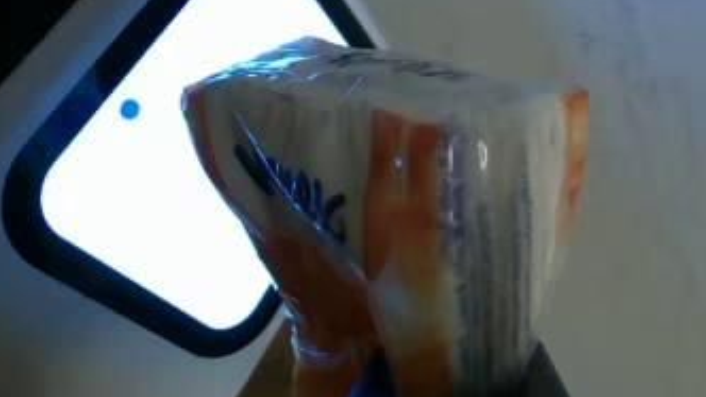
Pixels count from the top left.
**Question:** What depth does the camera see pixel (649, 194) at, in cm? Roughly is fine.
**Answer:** Approximately 27 centimetres

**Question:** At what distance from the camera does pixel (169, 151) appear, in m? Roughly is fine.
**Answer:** Approximately 0.14 metres

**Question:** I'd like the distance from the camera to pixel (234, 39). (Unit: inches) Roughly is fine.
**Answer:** Approximately 6 inches

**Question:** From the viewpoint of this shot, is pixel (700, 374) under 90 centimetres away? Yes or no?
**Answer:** Yes

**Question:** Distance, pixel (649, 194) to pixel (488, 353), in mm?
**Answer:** Approximately 224 millimetres

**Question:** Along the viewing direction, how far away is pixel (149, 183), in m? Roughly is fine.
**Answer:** Approximately 0.14 metres

